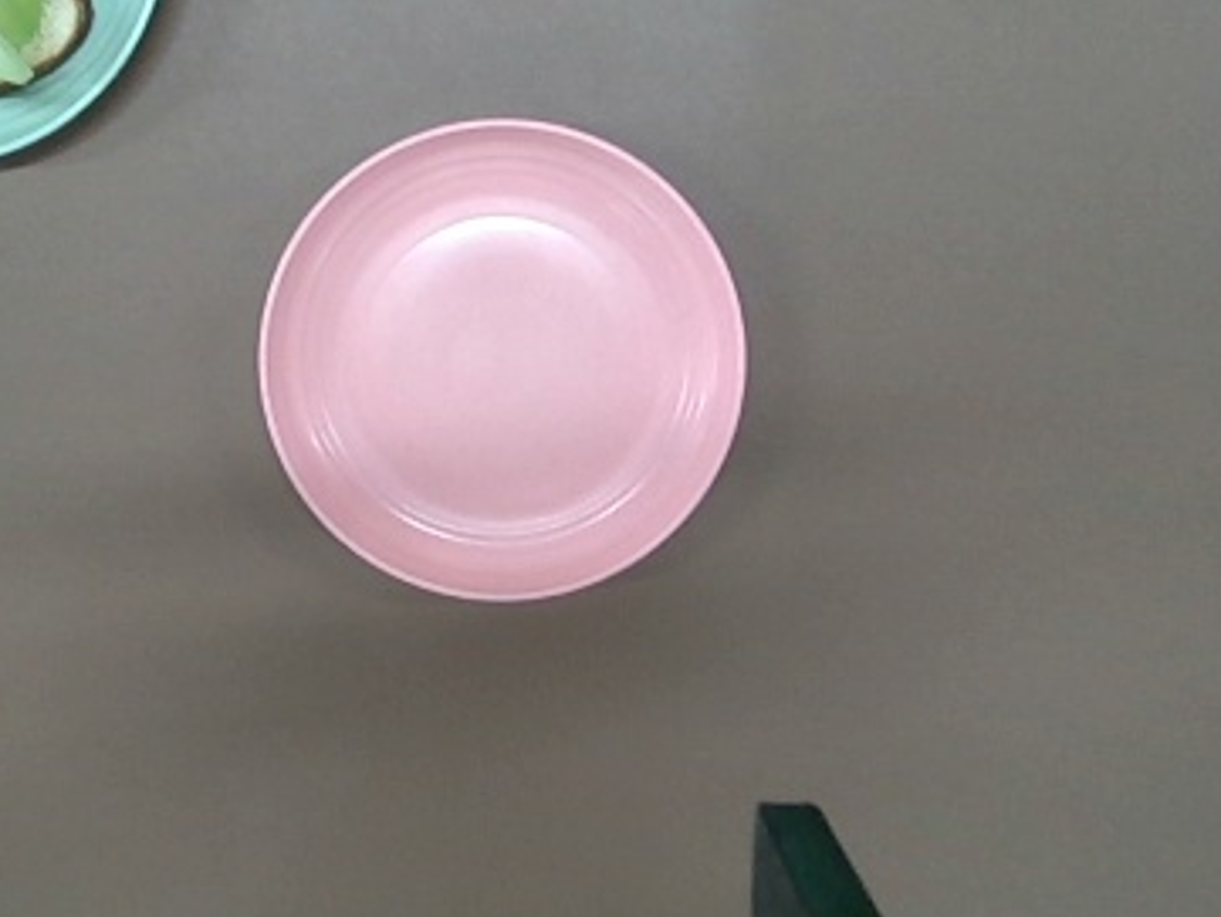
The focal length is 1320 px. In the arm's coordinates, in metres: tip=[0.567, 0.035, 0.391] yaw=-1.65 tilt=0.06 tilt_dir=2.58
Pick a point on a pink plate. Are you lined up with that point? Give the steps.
Pink plate: at (498, 316)
Where the gripper would land: (456, 355)
Error right in the picture ≈ 0.019 m
Error up in the picture ≈ 0.016 m
Picture right, in the arm's axes = (cos(yaw), sin(yaw)) = (cos(-1.65), sin(-1.65)) = (-0.079, -0.997)
Picture up, in the arm's axes = (-sin(yaw), cos(yaw)) = (0.997, -0.079)
Move = error right * picture right + error up * picture up = 0.019 * (-0.079, -0.997) + 0.016 * (0.997, -0.079) = (0.014, -0.020) m
Goal = tip + move = (0.567, 0.035) + (0.014, -0.020) = (0.581, 0.015) m
Distance to move = sqrt(0.014^2 + (-0.020)^2) = 0.024 m
Lined up (within 0.02 m)? 0.024 >= 0.02, so no
